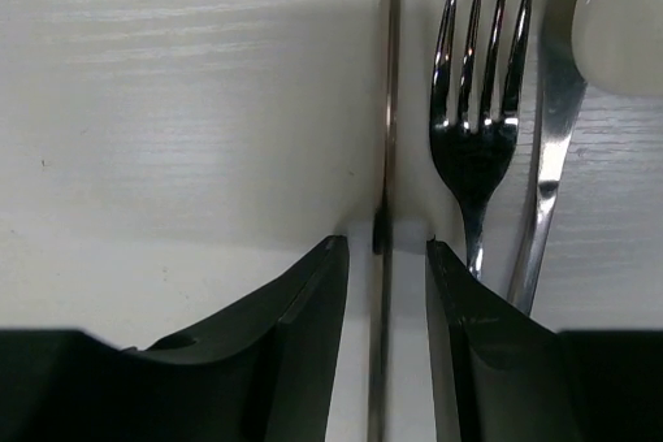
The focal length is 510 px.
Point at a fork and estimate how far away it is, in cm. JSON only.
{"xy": [471, 157], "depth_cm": 13.5}
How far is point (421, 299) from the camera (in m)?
0.164
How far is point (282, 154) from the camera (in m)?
0.133
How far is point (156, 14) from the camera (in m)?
0.112
